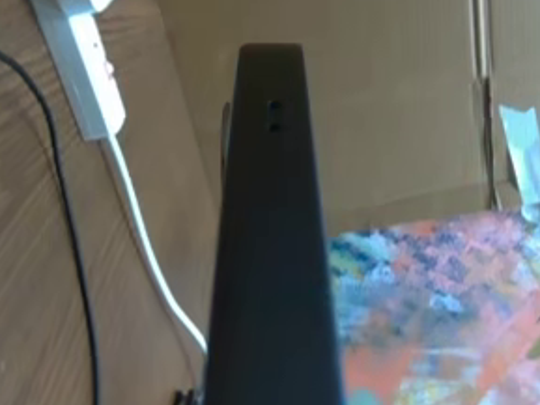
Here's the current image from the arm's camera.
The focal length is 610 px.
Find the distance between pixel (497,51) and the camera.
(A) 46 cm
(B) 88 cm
B
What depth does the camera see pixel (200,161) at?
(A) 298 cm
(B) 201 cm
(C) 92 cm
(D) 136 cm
C
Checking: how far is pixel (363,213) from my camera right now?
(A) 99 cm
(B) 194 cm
A
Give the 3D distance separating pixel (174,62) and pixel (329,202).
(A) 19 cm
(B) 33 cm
B
